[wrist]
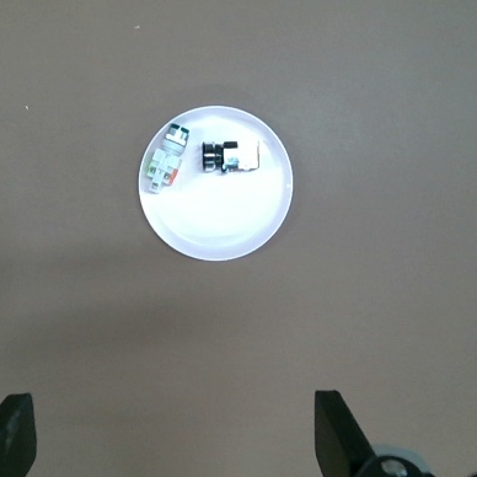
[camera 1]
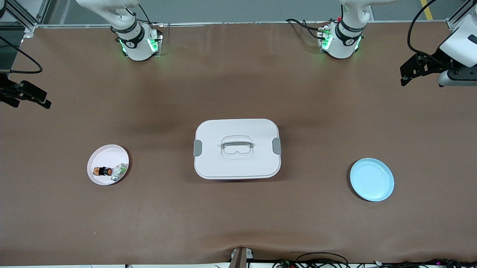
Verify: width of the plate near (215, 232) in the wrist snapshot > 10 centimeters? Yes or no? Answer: yes
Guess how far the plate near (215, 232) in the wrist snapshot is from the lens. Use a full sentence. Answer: Measured from the camera, the plate near (215, 232) in the wrist snapshot is 58.9 centimeters away.
